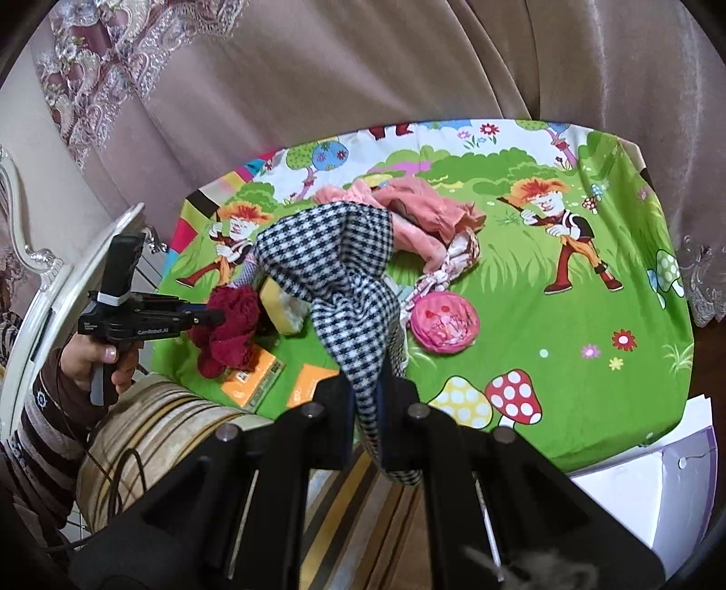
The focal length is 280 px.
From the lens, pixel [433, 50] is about 39.9 centimeters away.
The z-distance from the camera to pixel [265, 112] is 58.7 centimeters.
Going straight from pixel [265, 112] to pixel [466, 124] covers 49.7 centimeters.
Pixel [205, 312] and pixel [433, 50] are 59.6 centimeters apart.
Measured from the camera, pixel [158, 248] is 58.5 centimeters away.
